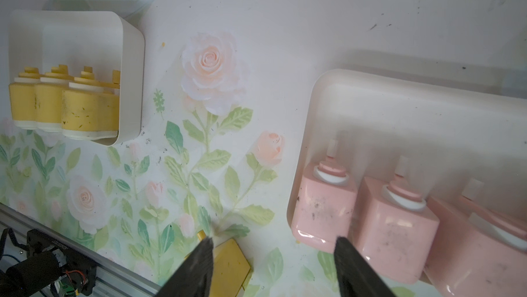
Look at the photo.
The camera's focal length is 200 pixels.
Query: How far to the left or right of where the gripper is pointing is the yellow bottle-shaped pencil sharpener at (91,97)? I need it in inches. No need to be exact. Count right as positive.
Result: -10
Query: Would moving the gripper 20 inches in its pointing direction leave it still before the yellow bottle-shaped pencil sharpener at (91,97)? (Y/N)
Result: N
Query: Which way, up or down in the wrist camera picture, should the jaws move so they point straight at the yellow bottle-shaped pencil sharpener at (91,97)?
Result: up
